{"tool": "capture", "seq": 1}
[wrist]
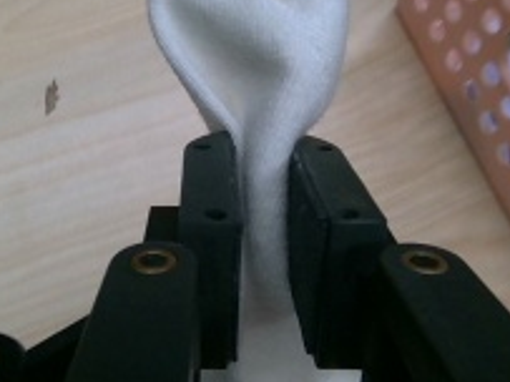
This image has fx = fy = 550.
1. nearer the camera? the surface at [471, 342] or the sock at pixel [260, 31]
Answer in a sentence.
Of the surface at [471, 342] and the sock at pixel [260, 31], the shallower in depth is the surface at [471, 342].
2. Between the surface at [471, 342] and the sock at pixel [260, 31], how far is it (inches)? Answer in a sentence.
The distance separating the sock at pixel [260, 31] and the surface at [471, 342] is roughly 2.9 inches.
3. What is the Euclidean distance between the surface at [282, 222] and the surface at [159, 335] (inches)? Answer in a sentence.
As the crow flies, the surface at [282, 222] to the surface at [159, 335] is 2.1 inches.
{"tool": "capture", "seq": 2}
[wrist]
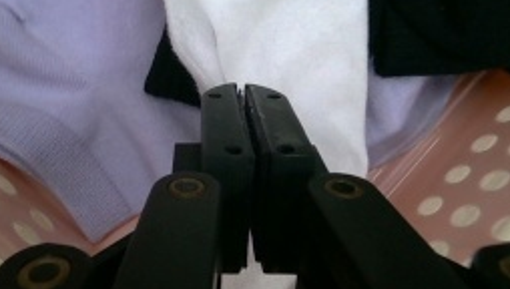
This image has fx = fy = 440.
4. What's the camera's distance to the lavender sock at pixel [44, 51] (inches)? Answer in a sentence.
Seen from the camera, the lavender sock at pixel [44, 51] lies at a depth of 5.4 inches.
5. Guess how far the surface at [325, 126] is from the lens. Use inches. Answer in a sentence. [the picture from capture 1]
Relative to the camera, the surface at [325, 126] sits at a depth of 9.6 inches.
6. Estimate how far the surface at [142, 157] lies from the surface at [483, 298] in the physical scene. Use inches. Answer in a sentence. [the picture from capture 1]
Measured in 3D, the distance from the surface at [483, 298] to the surface at [142, 157] is 7.1 inches.
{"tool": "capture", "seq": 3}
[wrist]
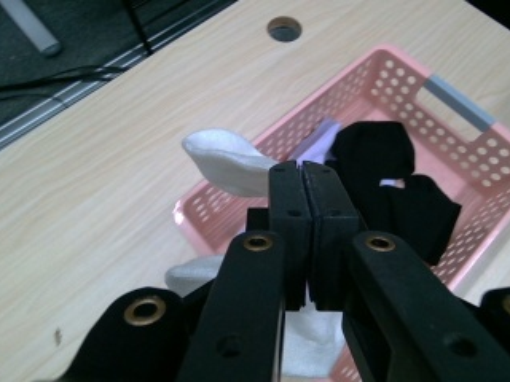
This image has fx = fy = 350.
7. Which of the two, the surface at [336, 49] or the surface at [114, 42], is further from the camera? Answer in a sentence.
Of the two, the surface at [336, 49] and the surface at [114, 42], the farther is the surface at [114, 42].
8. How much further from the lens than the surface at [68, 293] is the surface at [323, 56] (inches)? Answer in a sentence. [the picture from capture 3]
Taking the surface at [68, 293] as the reference, the surface at [323, 56] is farther away by 4.4 inches.
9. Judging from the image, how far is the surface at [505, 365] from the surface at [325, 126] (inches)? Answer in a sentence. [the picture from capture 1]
As the crow flies, the surface at [505, 365] to the surface at [325, 126] is 7.5 inches.
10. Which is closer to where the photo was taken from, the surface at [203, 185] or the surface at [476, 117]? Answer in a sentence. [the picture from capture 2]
From the camera's viewpoint, the closer of the surface at [203, 185] and the surface at [476, 117] is the surface at [203, 185].
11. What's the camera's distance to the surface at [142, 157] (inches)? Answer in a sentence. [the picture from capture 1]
The surface at [142, 157] appears at a camera distance of 9.1 inches.
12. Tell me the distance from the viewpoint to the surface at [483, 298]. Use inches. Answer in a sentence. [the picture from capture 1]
From the lens, the surface at [483, 298] is about 2.8 inches away.
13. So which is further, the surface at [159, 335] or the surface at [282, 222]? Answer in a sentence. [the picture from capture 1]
Of the two, the surface at [159, 335] and the surface at [282, 222], the farther is the surface at [282, 222].
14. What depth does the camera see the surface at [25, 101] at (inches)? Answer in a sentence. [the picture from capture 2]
The image puts the surface at [25, 101] at a depth of 5.3 inches.
